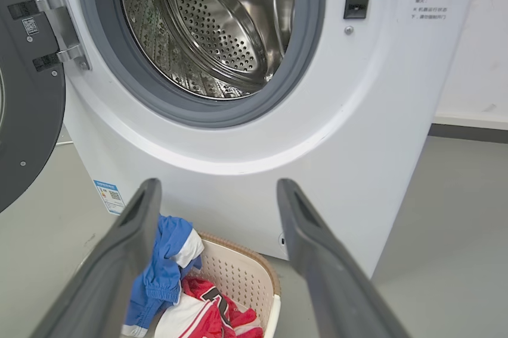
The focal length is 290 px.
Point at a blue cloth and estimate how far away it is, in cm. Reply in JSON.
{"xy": [177, 249], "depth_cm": 48.9}
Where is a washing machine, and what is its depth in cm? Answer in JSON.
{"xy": [232, 74], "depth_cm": 80.0}
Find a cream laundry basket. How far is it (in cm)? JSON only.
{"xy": [241, 272], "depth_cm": 51.0}
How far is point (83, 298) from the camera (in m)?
0.066
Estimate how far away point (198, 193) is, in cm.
56.3
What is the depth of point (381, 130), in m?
0.353
